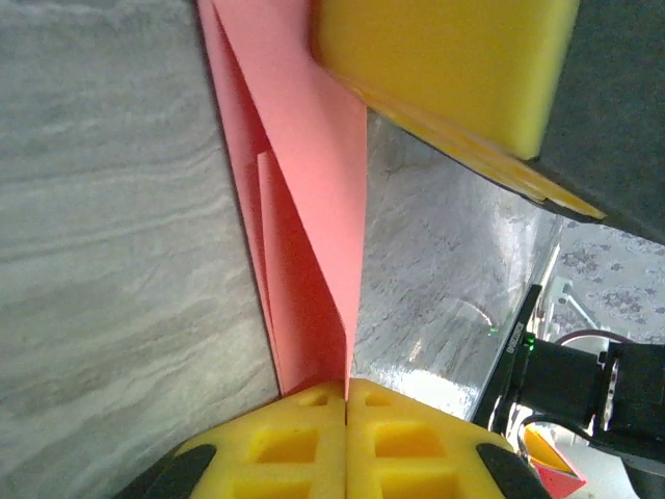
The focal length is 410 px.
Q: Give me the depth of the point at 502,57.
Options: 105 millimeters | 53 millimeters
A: 53 millimeters
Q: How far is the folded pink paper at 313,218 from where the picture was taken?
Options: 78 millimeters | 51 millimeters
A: 78 millimeters
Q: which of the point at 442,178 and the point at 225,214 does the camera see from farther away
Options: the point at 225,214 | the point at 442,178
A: the point at 442,178
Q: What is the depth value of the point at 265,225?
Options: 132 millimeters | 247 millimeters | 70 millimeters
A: 70 millimeters
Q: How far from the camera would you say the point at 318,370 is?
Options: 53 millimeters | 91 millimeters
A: 91 millimeters
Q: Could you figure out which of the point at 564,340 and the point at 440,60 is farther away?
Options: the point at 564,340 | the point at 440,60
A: the point at 564,340
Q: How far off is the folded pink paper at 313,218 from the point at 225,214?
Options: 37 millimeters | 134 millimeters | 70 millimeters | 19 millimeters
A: 19 millimeters
